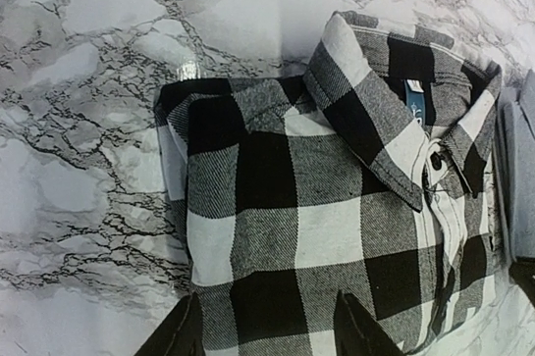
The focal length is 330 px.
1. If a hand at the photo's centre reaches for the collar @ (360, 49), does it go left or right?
right
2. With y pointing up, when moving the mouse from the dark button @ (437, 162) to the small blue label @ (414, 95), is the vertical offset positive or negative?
positive
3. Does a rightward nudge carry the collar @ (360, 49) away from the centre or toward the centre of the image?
away from the centre
